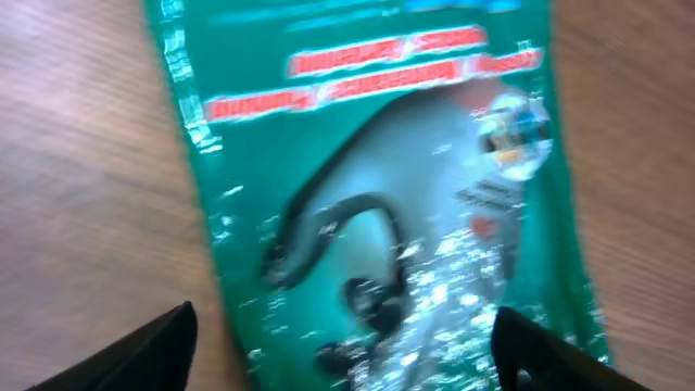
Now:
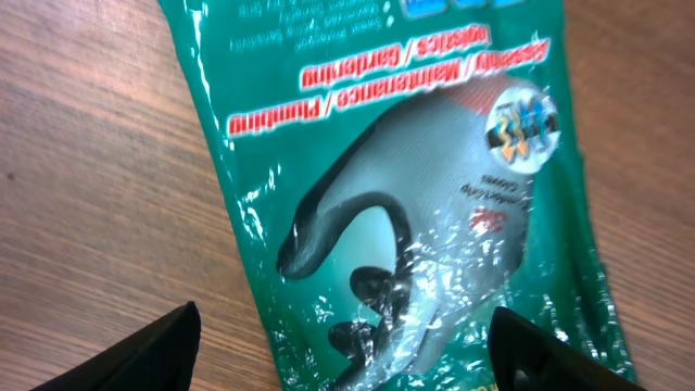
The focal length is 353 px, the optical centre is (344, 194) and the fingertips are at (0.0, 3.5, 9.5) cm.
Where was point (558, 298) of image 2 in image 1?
[550, 308]
